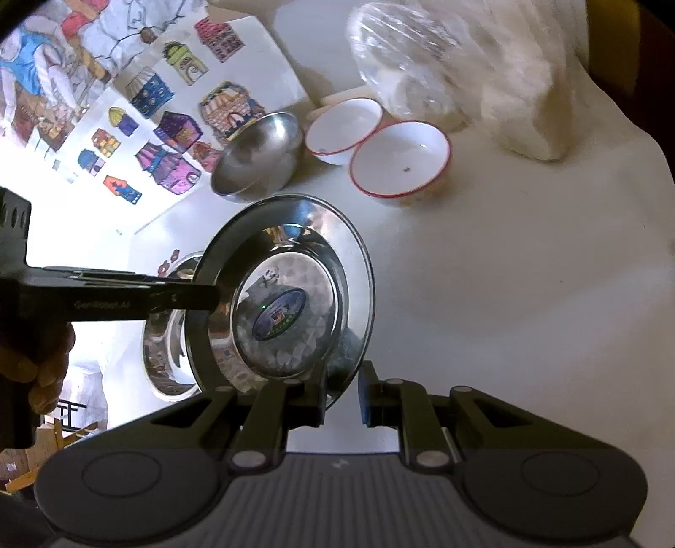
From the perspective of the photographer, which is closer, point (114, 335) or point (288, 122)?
point (288, 122)

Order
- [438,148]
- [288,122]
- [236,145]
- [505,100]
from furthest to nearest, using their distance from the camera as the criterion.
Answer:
[236,145]
[288,122]
[438,148]
[505,100]

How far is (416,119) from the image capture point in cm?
25.8

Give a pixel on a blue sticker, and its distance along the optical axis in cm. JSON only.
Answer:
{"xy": [287, 304], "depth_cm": 19.0}

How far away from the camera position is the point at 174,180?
43.1 cm

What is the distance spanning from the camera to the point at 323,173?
1.073 feet

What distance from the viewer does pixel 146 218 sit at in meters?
0.499

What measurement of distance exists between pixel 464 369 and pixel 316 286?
110 millimetres

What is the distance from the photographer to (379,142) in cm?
26.3

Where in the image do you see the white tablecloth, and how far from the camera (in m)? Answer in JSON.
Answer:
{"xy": [527, 274], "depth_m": 0.192}

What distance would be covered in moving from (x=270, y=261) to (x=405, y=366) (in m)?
0.116

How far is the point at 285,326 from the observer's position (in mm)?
187

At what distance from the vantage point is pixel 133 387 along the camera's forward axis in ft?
1.173

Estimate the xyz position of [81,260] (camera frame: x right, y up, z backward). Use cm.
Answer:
(-64.8, 7.6, -57.7)

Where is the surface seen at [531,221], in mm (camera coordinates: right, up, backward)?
(144, 53, -203)

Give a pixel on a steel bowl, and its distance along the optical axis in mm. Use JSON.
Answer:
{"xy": [259, 156], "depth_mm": 345}

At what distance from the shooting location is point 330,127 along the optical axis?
0.318m

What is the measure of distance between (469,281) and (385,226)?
0.090 metres
